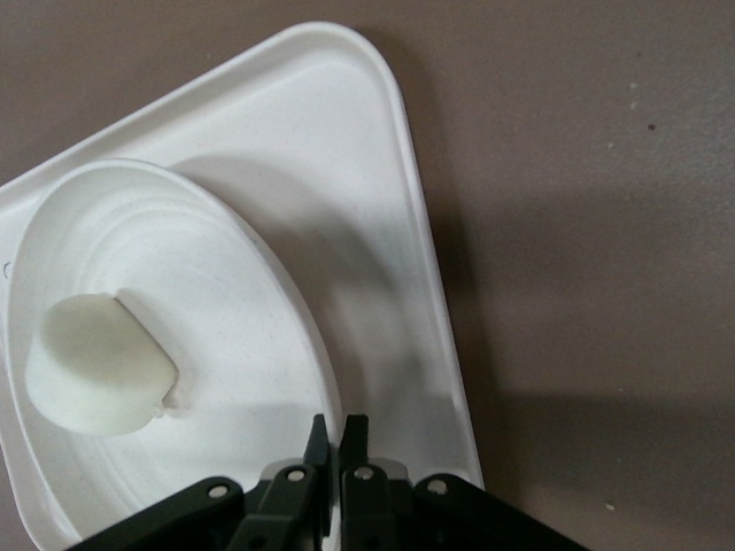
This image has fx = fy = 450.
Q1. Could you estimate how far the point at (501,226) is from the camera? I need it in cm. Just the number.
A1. 14

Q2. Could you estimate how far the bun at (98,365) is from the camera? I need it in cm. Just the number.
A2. 18

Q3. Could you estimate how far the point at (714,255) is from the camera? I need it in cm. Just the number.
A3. 12

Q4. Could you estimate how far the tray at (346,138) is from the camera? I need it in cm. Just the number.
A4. 16

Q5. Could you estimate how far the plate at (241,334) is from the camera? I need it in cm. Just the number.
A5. 18

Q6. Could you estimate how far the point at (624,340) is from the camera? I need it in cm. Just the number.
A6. 13

